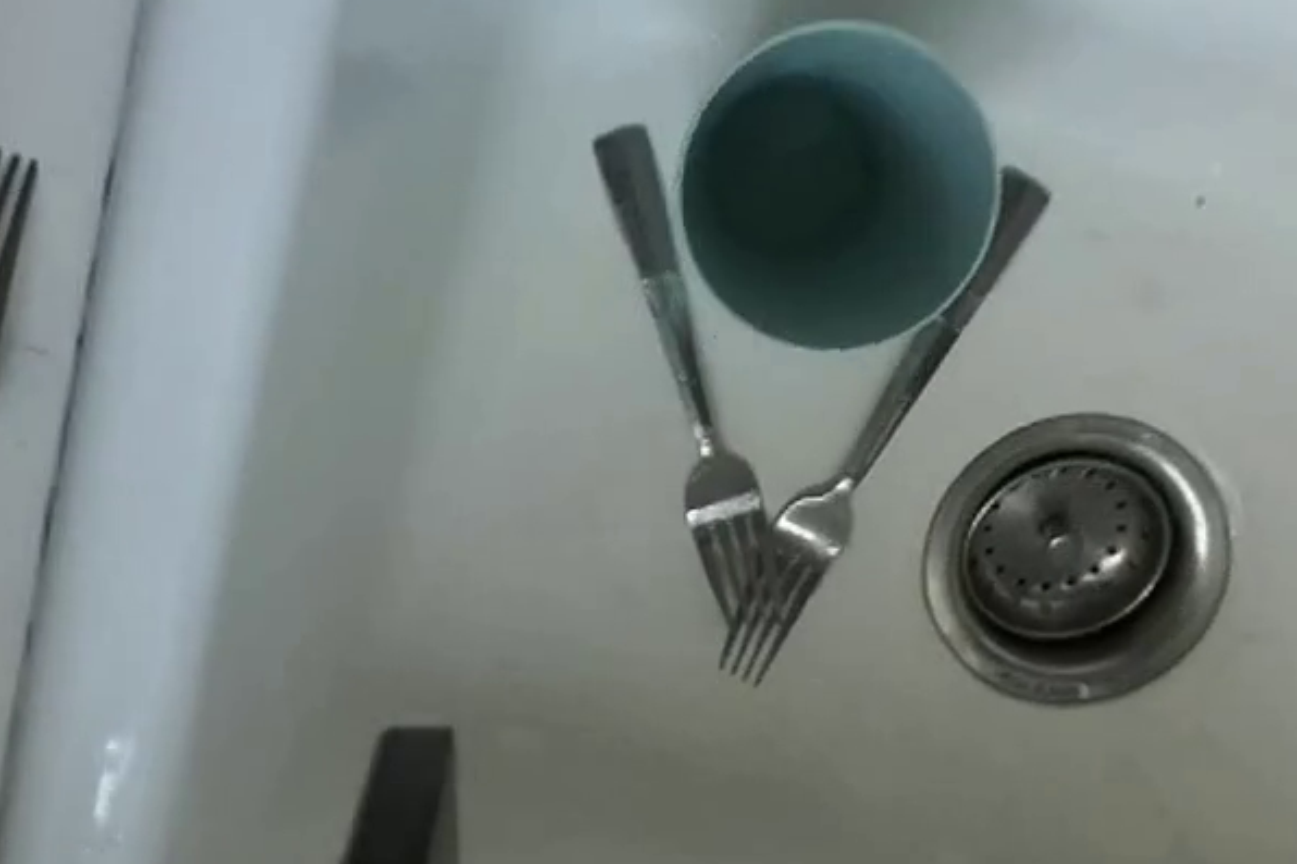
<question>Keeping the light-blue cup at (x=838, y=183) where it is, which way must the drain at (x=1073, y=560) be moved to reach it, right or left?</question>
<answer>left</answer>
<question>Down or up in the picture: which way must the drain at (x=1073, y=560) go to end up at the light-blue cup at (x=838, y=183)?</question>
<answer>up</answer>
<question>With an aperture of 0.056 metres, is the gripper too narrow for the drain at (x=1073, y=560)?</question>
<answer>Yes.</answer>
